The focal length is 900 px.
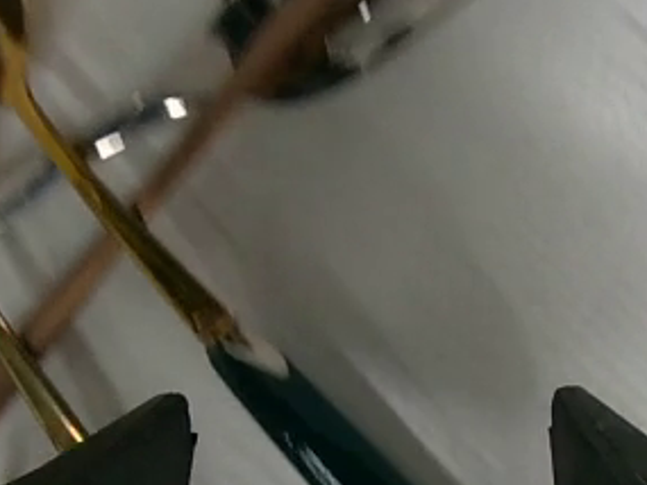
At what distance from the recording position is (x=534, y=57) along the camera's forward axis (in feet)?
0.48

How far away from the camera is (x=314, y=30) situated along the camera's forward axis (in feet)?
0.49

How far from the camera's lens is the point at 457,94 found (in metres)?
0.15

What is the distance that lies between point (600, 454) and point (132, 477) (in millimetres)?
60

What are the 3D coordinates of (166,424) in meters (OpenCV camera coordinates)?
(-0.023, 0.027, 0.133)

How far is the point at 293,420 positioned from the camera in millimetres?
160

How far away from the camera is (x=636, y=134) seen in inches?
5.71

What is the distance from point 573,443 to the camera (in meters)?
0.12

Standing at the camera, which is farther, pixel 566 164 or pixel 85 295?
pixel 85 295

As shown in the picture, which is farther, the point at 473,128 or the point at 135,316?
the point at 135,316

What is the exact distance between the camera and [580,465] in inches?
4.69

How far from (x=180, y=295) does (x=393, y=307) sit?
1.47 inches

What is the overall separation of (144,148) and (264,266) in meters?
0.03

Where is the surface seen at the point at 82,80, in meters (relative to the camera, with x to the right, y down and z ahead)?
(-0.042, -0.029, 0.165)

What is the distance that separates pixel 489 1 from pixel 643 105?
1.19 inches

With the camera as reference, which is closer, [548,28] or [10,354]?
[548,28]

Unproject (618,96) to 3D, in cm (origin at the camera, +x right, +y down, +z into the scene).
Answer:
(4.8, -2.4, 14.4)

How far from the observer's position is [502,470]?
0.16m

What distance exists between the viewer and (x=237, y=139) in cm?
16.0
